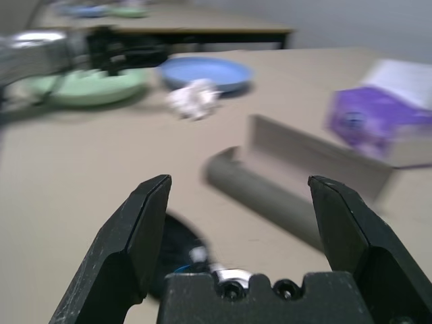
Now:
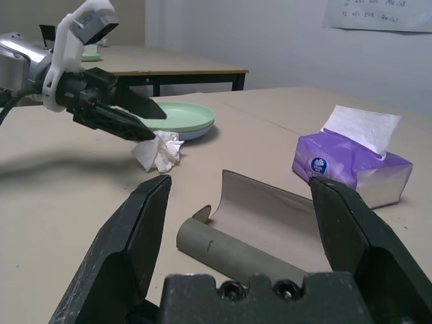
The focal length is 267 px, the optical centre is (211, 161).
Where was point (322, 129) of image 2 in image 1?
[362, 84]
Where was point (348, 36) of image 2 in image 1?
out of view
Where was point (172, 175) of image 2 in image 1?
[205, 122]
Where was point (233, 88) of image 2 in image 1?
[277, 47]
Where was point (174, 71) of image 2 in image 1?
[216, 28]
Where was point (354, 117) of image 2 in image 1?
[401, 71]
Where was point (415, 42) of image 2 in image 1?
out of view
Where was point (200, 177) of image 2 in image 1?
[232, 125]
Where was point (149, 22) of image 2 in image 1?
out of view
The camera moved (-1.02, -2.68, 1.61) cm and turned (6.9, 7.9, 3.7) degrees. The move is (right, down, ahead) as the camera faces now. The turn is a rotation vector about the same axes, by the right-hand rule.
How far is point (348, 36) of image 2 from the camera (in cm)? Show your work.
Match in image 1: out of view, so can't triangulate
Depth: about 136.5 cm
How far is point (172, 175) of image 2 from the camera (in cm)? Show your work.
Match in image 1: (205, 122)
Lens distortion: small
Corrected for the turn = (205, 122) rotated by (-6.9, -7.9, -3.7) degrees = (167, 156)
Shift in y = 156 - 175 = -19 px
Pixels from centre = 156 - 161 = -5 px
Depth = (focal length * move down - pixels from centre * move ahead) / shift = (267 * (-2.68) - (-5) * 1.61) / (-19) = (-715.56 - (-8.05)) / (-19) = -707.51 / (-19) = 37.2 cm
